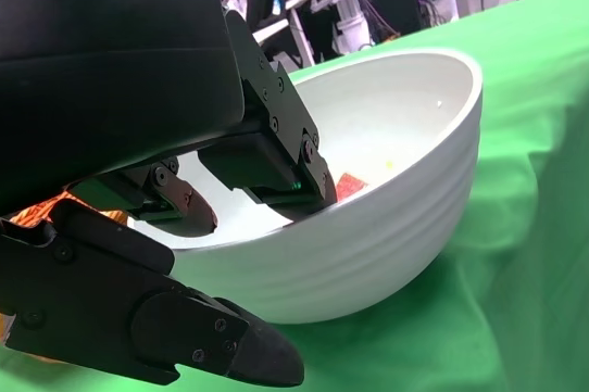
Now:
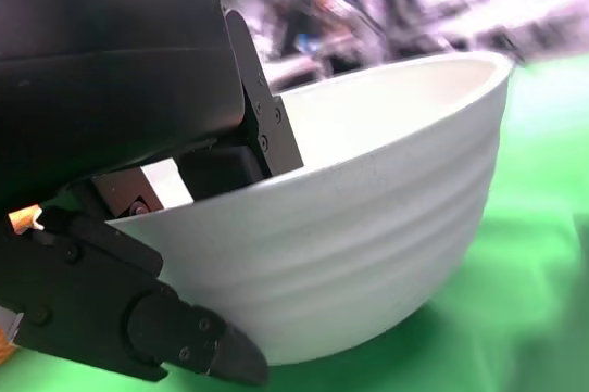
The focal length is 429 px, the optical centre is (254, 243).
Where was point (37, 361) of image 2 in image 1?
hidden
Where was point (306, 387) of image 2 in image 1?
[342, 318]
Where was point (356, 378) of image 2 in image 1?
[378, 306]
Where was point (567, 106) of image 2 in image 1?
[528, 45]
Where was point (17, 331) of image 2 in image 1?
on the gripper
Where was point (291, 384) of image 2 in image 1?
[330, 319]
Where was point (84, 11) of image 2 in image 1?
on the gripper
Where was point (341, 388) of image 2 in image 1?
[368, 314]
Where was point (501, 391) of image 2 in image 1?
[481, 296]
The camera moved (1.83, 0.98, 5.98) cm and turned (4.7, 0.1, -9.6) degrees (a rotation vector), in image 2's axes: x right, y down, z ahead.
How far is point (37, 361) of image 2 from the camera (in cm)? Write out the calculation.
Same point in image 1: hidden, so can't triangulate
Depth by eye ≈ 25.5 cm
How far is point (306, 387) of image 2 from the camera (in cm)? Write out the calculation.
Same point in image 1: (342, 318)
Lens distortion: small
Without the rotation = (342, 318) rotated by (-4.7, -0.1, 9.6) degrees = (326, 369)
Parallax in x = 326 - 306 = 20 px
Pixels from centre = 326 - 254 = 72 px
Depth = (focal length · move right - pixels from centre · move ahead) / parallax = (429 · 1.83 - 72 · 5.98) / 20 = (785.07 - 430.56) / 20 = 354.51 / 20 = 17.7 cm
